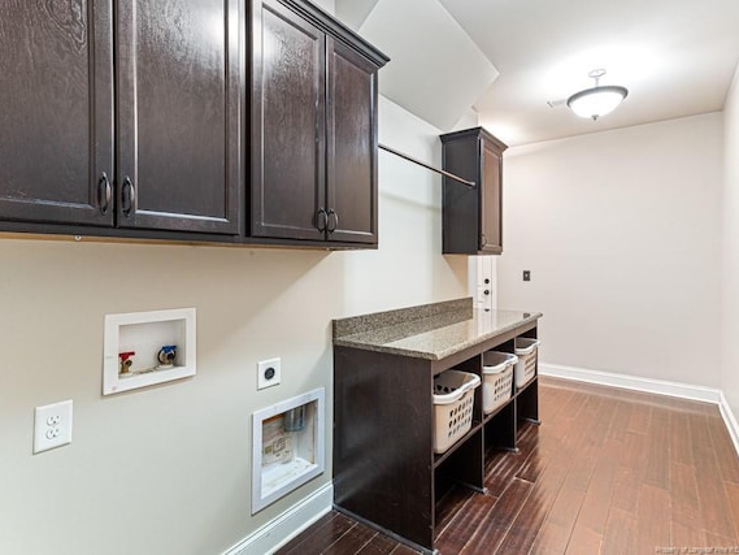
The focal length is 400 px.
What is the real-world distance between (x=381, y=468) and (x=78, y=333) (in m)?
1.38

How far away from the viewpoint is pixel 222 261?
5.27 ft

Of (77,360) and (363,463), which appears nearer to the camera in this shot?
(77,360)

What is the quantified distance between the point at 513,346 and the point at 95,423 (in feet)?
7.93

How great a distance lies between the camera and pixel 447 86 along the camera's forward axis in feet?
9.10

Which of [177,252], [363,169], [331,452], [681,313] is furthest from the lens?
[681,313]

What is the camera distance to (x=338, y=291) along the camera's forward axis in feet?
7.13

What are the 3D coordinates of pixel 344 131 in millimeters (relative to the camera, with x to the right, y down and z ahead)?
(-100, -605, 1687)

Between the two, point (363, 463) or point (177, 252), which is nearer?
point (177, 252)

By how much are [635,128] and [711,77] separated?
1008 millimetres

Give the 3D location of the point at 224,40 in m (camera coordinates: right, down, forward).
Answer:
(-0.44, -0.72, 1.24)

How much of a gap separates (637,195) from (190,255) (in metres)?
4.24

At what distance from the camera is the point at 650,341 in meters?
3.97

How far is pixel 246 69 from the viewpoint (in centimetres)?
130

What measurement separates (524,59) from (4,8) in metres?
2.84

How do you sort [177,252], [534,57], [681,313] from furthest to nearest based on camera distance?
[681,313] > [534,57] > [177,252]

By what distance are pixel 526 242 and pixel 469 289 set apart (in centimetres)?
159

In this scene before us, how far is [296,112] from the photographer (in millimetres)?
1476

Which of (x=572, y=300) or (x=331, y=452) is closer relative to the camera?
(x=331, y=452)

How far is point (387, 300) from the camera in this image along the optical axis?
8.40 ft

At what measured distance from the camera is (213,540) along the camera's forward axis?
5.23 feet

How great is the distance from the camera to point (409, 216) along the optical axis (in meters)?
2.78

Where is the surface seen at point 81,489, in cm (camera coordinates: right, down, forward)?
(-87, 64, 124)
